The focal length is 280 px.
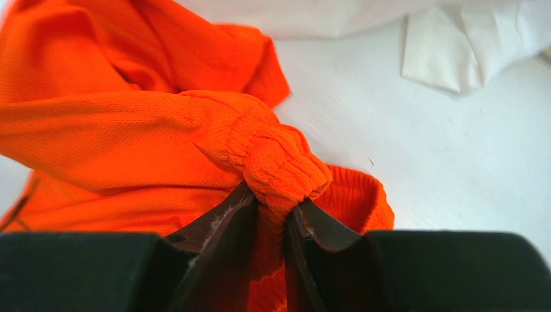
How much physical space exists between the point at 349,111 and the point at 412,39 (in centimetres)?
9.1

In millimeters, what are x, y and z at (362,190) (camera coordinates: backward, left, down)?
(-205, -65, 26)

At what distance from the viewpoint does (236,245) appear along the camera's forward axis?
0.299ft

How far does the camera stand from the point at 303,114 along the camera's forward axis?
0.241 metres

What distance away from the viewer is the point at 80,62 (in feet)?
0.559

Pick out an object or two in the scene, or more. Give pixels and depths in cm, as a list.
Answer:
- orange shorts (97, 130): 14.0 cm

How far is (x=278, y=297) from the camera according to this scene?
19.2 centimetres

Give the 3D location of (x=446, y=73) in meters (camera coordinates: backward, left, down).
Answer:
(-0.251, -0.157, -0.074)

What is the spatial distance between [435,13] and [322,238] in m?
0.267

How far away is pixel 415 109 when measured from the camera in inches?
10.08

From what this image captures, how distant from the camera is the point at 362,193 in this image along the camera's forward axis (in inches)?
8.08

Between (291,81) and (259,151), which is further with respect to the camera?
(291,81)

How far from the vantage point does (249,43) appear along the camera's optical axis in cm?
21.1

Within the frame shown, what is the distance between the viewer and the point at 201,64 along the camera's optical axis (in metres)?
0.211

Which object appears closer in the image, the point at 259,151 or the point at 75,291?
the point at 75,291

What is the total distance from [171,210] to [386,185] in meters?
0.179

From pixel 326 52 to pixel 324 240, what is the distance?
0.701 ft
